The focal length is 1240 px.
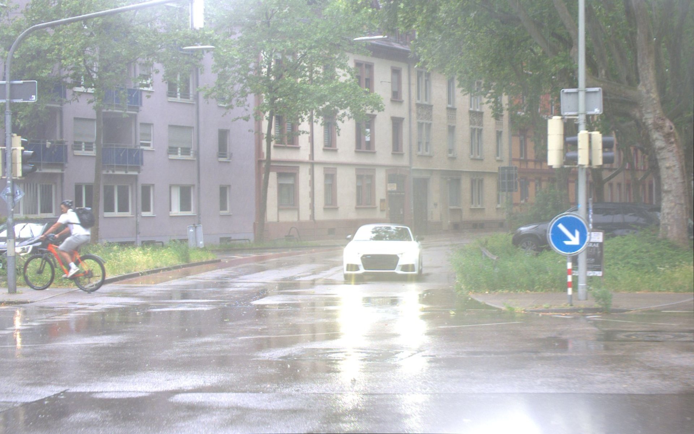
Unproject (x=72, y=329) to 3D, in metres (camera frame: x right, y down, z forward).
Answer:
(-5.58, 2.37, 25.37)

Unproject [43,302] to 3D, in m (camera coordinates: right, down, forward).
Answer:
(-5.34, 1.59, 21.98)

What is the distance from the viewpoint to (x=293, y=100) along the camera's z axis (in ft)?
185

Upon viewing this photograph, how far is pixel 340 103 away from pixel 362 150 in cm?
1470

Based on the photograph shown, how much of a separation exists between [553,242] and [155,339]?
7502 millimetres

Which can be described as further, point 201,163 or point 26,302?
point 201,163

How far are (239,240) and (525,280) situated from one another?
111 ft

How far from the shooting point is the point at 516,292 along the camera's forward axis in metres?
24.0

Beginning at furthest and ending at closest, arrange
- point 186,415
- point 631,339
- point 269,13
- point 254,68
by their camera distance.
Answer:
point 269,13 > point 254,68 > point 631,339 > point 186,415

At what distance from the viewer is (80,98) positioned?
53359 mm

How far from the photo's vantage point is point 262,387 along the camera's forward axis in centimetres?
1048

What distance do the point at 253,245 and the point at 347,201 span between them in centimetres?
1492

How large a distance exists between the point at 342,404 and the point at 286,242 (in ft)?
166

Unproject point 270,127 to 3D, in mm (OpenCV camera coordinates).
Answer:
(-3900, -4430, 65069)

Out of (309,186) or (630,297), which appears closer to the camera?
(630,297)

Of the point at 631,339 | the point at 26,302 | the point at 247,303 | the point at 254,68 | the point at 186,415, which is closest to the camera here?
the point at 186,415

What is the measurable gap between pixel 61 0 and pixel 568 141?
29.0 m

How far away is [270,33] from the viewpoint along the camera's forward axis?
55.6 meters

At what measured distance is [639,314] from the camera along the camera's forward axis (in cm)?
1901

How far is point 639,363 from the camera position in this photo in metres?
19.0

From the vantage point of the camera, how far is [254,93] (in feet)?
186

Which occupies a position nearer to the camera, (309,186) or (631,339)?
(631,339)

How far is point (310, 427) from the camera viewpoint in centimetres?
844
